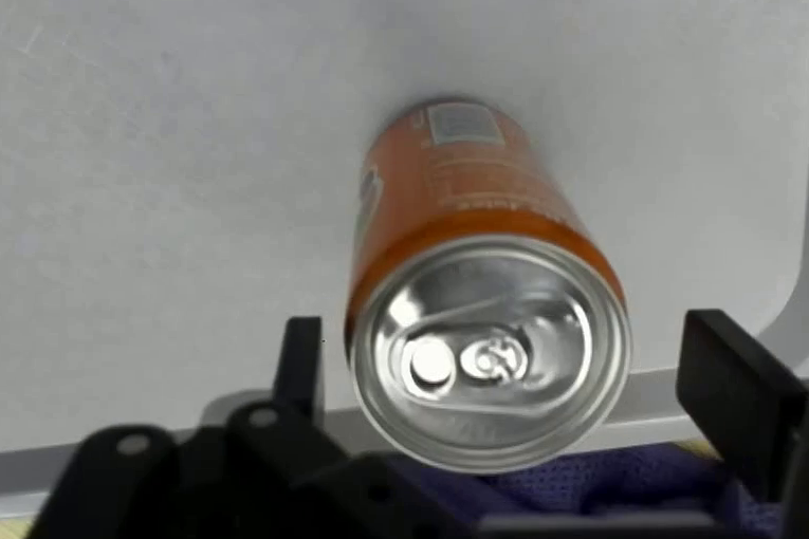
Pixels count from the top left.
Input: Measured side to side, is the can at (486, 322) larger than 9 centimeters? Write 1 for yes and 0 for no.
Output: 0
